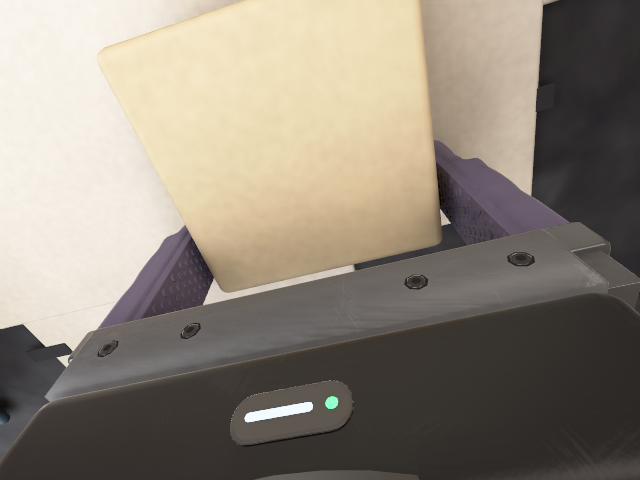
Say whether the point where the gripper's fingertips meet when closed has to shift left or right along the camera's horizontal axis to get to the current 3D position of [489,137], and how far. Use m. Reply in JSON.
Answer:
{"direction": "right", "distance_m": 0.089}

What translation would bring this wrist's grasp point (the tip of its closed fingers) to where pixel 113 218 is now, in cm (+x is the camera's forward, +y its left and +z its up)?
(1.1, 12.0, -1.4)

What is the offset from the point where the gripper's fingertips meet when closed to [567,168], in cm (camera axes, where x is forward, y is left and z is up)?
(0.5, -14.1, 1.4)

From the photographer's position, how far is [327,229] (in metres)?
0.13

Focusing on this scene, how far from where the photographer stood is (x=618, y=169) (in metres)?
0.19

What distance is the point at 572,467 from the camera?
3.7 cm

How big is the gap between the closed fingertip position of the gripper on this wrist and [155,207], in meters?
0.10

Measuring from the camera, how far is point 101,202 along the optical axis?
19.0 cm

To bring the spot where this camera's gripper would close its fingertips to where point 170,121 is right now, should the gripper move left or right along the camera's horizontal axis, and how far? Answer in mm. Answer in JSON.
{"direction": "left", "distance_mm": 49}

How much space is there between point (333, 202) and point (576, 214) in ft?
0.56

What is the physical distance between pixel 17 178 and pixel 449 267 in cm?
22.6

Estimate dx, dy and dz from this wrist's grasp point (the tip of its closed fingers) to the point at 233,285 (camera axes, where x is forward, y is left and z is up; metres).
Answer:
(-0.038, 0.037, -0.047)

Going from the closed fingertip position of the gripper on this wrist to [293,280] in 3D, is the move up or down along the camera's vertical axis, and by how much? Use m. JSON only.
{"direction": "down", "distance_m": 0.054}

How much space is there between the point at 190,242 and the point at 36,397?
271 mm

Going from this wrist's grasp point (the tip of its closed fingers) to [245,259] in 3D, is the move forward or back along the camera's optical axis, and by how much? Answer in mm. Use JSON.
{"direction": "back", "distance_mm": 45}

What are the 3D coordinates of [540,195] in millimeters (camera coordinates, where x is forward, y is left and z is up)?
(197, -131, 26)

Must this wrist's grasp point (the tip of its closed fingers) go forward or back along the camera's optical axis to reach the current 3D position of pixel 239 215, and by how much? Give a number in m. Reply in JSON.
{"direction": "back", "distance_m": 0.055}

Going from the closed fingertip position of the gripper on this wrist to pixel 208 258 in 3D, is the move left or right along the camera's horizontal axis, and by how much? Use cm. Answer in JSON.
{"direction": "left", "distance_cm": 4.6}

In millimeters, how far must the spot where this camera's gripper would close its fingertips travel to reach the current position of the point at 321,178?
62

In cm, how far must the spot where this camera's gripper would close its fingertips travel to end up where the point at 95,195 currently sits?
12.6
